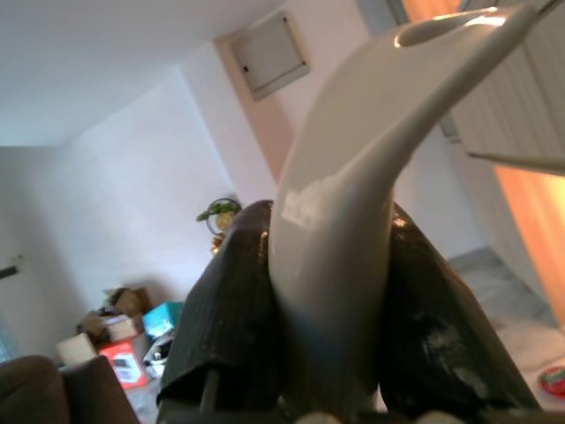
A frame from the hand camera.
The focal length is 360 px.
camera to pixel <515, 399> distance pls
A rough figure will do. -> It's roughly 62 mm from the lens.
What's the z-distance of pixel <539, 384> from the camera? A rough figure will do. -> Roughly 1178 mm from the viewpoint.
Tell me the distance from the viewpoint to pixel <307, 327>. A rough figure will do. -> Somewhere near 61 mm.
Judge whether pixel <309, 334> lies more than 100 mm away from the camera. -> no
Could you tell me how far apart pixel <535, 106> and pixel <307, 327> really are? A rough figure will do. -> My estimate is 983 mm.
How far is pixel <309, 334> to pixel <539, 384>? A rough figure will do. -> That's roughly 1512 mm.
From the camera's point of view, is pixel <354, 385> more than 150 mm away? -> no
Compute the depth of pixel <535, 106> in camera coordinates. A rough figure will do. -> Around 816 mm.
